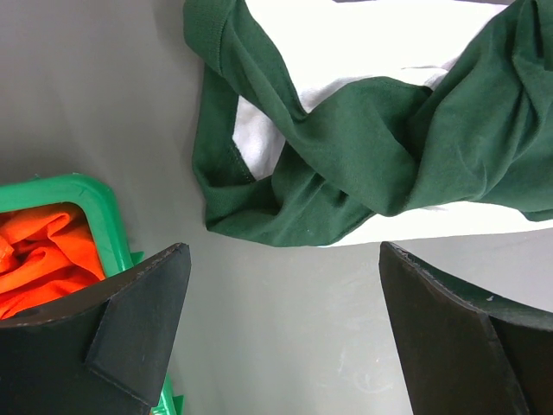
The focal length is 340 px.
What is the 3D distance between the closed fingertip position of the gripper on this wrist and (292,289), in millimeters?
128

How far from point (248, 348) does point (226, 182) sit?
5.62 inches

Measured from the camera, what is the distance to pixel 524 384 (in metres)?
0.06

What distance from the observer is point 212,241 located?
0.804 feet

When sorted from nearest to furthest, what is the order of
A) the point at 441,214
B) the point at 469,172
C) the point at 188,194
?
1. the point at 469,172
2. the point at 188,194
3. the point at 441,214

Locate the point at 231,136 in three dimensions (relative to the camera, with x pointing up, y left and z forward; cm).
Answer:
(4.7, 3.3, 22.3)

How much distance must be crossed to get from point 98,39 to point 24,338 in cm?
19.5

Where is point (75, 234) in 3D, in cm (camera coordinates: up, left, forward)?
(-1.4, 10.6, 17.2)

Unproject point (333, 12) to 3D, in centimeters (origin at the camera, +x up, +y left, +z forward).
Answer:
(10.9, -3.0, 18.7)

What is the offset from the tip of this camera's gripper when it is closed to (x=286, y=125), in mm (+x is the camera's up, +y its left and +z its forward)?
(64, -2, 34)

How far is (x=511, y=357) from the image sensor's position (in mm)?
61

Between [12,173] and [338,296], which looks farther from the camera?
[338,296]

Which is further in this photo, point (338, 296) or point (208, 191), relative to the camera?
point (338, 296)

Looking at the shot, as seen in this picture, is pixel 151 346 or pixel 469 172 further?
pixel 469 172

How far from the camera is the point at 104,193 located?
6.51 inches

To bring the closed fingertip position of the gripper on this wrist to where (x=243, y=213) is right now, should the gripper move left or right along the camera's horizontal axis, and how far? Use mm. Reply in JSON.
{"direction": "left", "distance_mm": 25}

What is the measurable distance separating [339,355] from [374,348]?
34mm

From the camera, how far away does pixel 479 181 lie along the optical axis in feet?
0.65

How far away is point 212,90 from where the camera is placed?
0.21 meters

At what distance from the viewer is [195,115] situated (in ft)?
0.71

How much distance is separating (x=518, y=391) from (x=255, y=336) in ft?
0.77

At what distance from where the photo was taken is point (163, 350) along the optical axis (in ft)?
0.39

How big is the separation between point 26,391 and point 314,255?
0.22 m

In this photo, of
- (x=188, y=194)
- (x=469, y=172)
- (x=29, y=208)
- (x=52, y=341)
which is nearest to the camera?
(x=52, y=341)

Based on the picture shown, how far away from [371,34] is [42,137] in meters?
0.21

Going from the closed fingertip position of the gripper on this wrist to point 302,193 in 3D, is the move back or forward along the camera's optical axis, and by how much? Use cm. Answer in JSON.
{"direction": "forward", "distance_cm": 5.5}

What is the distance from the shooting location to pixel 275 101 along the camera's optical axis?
0.592ft
